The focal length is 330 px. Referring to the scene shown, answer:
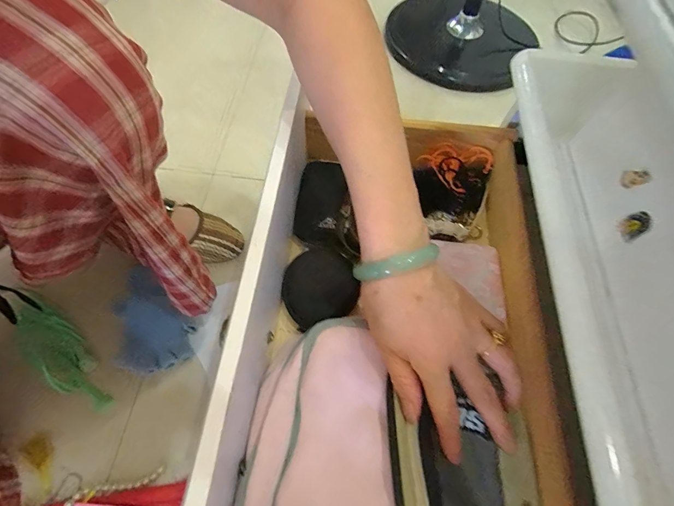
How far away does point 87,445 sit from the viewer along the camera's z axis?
43.1cm

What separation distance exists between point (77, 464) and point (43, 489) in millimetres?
37

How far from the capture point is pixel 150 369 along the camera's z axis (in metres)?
0.43

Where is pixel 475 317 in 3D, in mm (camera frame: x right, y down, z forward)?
(105, 49, 252)

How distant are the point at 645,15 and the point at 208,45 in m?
0.81

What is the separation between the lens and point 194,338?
0.48 meters

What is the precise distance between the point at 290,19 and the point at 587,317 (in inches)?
11.46

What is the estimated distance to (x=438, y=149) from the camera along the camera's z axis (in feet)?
1.30

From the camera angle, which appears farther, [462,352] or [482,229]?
[482,229]

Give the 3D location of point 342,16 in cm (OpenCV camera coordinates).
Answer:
(0.4, -16.8, 23.6)

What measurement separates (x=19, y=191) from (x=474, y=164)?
0.41 metres

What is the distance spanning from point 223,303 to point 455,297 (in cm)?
37.9

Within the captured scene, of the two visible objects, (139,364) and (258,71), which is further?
(258,71)

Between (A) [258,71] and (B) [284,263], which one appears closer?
(B) [284,263]

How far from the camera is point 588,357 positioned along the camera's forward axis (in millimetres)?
212

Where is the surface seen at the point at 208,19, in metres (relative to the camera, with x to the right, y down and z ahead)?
(-0.279, -0.507, 0.723)

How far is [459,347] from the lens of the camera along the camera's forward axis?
23.9cm

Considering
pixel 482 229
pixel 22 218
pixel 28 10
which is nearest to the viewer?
pixel 28 10

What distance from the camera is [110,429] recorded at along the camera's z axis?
451 millimetres

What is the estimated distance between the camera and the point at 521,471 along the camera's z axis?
0.816 feet

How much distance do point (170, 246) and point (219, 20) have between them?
2.237ft

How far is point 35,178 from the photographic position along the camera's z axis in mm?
188

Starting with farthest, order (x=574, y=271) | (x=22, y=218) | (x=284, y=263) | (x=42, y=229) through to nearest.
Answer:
(x=284, y=263), (x=574, y=271), (x=42, y=229), (x=22, y=218)
